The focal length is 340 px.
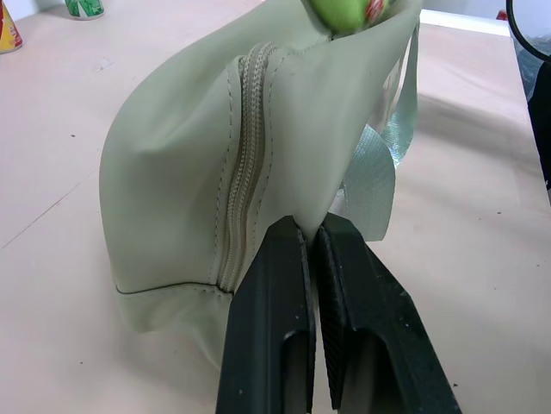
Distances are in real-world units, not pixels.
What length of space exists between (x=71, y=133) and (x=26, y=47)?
0.26 metres

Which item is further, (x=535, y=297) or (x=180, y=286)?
(x=535, y=297)

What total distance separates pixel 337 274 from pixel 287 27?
10.9cm

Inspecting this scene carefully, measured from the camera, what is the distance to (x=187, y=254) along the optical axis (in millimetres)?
117

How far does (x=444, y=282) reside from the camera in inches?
9.06

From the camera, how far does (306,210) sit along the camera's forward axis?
0.09 meters

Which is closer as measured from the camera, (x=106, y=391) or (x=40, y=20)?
(x=106, y=391)

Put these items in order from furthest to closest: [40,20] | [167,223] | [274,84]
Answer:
[40,20]
[167,223]
[274,84]

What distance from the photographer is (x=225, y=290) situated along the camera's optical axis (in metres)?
0.12

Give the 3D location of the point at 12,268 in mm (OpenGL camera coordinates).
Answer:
(-184, -42, -233)

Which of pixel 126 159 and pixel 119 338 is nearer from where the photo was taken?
pixel 126 159

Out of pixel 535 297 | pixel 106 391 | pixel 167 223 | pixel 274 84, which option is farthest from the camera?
pixel 535 297

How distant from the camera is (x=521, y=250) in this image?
0.25 m

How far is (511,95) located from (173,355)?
48.9 cm

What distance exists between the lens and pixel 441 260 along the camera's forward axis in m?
0.24

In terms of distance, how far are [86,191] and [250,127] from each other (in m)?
0.25

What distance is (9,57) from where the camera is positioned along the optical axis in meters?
0.46

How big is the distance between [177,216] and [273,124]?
44 millimetres

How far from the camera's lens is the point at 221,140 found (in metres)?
0.10

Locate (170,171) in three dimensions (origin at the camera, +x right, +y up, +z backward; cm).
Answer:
(-3.2, 1.1, -10.3)

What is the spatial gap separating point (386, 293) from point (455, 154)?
321 millimetres

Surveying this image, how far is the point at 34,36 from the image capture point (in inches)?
20.08

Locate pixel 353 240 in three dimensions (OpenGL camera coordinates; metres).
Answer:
(0.017, -0.007, -0.074)
